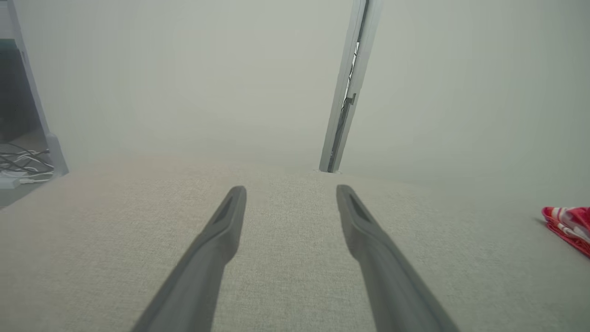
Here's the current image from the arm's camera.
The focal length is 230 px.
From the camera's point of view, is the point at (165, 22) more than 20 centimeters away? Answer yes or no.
Yes.
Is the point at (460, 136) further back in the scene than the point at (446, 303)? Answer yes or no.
Yes.
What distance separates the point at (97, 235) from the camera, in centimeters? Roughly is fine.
24 centimeters.
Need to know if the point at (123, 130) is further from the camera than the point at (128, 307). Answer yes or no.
Yes.
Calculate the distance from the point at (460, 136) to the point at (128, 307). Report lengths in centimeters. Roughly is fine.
86 centimeters.
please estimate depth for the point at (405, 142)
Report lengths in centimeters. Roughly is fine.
72 centimeters.
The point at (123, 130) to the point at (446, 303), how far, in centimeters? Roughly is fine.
88 centimeters.
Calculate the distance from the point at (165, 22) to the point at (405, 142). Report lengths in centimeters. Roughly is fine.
77 centimeters.
